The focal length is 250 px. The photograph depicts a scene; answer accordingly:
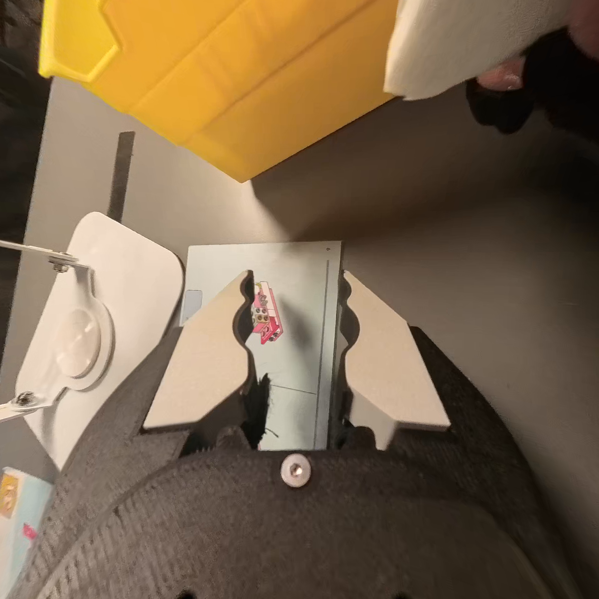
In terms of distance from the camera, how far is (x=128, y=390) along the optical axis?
0.070 m

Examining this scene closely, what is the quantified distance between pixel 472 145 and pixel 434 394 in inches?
5.47

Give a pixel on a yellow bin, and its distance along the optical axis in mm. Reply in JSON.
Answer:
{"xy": [226, 81], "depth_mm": 111}

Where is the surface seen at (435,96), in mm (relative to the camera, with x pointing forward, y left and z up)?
(145, -78, 117)

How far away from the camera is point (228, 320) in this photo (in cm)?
9.6

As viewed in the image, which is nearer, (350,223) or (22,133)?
(350,223)

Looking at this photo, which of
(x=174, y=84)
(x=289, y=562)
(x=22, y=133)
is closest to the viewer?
(x=289, y=562)

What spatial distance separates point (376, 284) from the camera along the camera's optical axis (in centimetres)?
14.6

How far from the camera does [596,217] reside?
11.3cm

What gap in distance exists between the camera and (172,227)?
21.3cm

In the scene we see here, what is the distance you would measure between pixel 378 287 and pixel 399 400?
0.285ft

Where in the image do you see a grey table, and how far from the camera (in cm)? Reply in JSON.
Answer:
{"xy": [454, 259], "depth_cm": 13.3}

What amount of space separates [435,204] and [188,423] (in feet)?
0.501

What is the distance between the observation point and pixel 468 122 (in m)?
0.137

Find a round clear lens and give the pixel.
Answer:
(77, 343)

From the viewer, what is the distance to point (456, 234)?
13.4cm

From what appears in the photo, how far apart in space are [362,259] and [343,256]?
0.012m

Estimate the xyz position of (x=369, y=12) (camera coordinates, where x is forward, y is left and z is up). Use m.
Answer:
(0.098, -0.027, 0.111)

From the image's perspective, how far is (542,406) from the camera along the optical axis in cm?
11.3

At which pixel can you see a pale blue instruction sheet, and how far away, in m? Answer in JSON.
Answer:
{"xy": [291, 259], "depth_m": 0.168}

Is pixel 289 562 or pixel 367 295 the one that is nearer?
pixel 289 562
